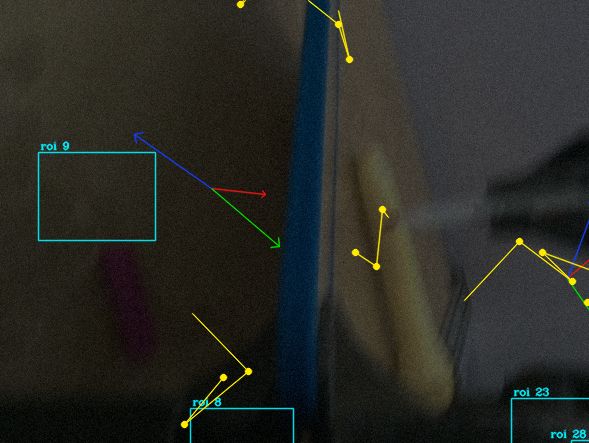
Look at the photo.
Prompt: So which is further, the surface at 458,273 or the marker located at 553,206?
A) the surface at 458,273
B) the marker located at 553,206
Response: A

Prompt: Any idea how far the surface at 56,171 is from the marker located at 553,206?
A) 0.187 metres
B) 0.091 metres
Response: A

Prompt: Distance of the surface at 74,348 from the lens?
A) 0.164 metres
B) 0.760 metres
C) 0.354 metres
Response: A

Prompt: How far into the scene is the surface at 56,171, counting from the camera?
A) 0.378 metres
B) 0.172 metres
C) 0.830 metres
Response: B

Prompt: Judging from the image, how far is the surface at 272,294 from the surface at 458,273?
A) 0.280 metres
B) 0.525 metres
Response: B

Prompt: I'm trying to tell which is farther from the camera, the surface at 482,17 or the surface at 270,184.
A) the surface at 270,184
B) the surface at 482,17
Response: B

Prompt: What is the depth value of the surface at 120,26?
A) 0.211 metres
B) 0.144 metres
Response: A

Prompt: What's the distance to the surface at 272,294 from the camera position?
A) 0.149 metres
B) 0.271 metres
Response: B

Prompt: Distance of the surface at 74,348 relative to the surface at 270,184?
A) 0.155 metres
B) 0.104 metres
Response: A

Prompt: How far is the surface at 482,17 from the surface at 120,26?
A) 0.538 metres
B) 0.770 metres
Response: A

